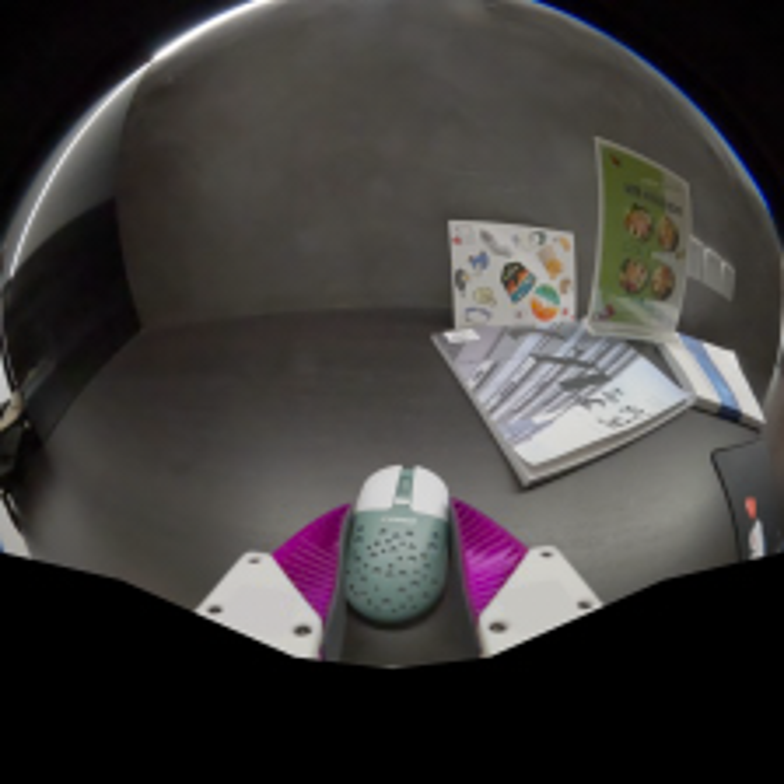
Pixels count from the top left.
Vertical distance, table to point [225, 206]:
212 mm
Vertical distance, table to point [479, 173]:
224 mm
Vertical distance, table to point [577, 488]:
0 mm
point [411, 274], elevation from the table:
60 mm
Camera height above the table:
194 mm
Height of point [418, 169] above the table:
224 mm
